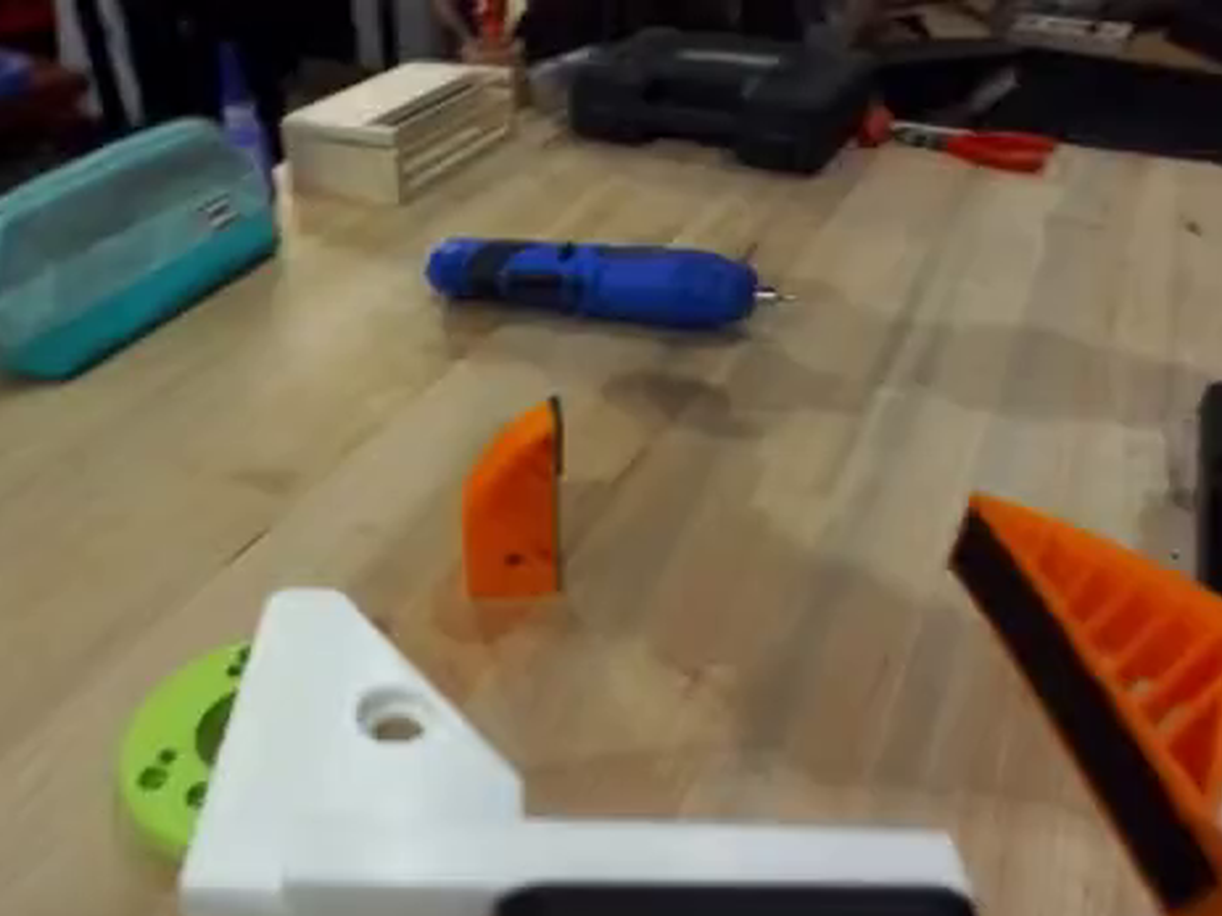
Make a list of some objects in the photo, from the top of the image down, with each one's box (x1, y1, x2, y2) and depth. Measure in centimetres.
black tool case: [570, 29, 874, 174]; 76.6 cm
purple bottle: [219, 42, 277, 201]; 73.7 cm
wooden box: [282, 61, 512, 203]; 73.5 cm
orange plastic part: [855, 103, 895, 148]; 84.3 cm
red pliers: [860, 106, 1058, 174]; 79.7 cm
blue electric screwdriver: [428, 238, 779, 330]; 56.8 cm
orange plastic part: [462, 399, 562, 599]; 39.9 cm
green plastic disc: [116, 644, 248, 861]; 33.5 cm

